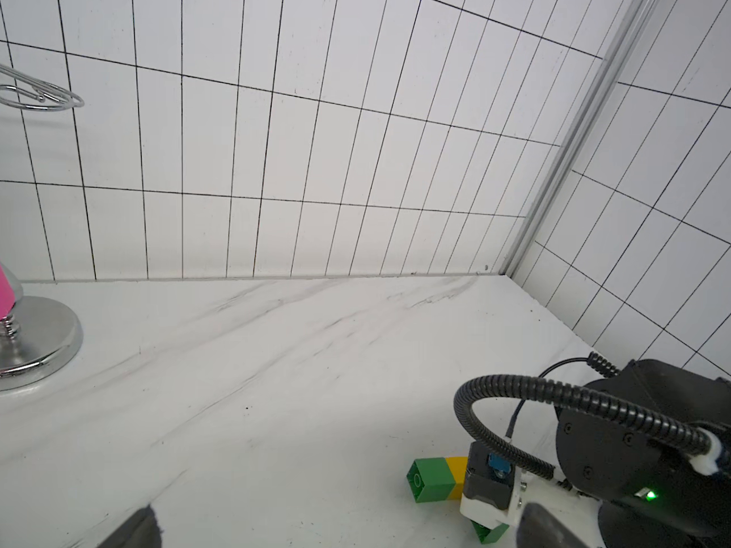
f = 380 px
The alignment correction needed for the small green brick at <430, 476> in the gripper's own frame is 12 cm to the right and 25 cm down.
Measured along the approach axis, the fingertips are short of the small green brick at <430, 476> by 23 cm.
